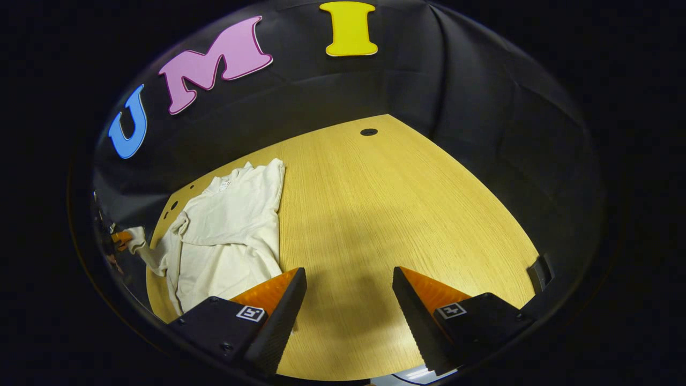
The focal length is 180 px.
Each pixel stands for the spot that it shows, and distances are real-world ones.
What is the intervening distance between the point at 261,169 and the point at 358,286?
41.3 cm

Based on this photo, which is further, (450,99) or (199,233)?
(450,99)

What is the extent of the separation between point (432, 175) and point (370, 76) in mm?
433

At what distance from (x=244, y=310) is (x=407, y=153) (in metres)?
0.44

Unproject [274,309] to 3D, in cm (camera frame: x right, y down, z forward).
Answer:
(-4.2, 7.6, 7.6)

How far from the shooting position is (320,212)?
0.31 metres

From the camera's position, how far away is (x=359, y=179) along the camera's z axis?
35.8 cm

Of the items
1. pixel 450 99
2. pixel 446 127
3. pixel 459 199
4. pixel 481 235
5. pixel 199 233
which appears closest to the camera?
pixel 481 235

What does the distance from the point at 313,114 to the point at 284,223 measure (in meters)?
0.44

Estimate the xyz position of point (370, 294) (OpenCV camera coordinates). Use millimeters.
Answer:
(34, 146, 193)

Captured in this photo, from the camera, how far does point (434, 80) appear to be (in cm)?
43.4

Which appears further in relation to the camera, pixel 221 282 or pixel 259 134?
pixel 259 134

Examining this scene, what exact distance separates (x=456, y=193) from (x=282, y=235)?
1.117 ft

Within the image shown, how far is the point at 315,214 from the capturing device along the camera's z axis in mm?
312

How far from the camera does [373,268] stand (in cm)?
22.0

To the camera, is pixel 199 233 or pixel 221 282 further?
pixel 199 233

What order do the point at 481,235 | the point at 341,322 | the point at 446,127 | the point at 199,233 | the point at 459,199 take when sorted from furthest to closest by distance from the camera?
the point at 446,127
the point at 199,233
the point at 459,199
the point at 481,235
the point at 341,322

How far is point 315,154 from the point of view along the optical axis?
0.47 metres

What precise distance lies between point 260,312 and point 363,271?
177mm

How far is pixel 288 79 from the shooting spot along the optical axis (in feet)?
1.23

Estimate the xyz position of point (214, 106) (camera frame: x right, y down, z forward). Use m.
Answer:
(-0.402, -0.318, 0.344)

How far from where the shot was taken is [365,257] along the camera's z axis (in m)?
0.23

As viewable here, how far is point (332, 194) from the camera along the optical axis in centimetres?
34.0
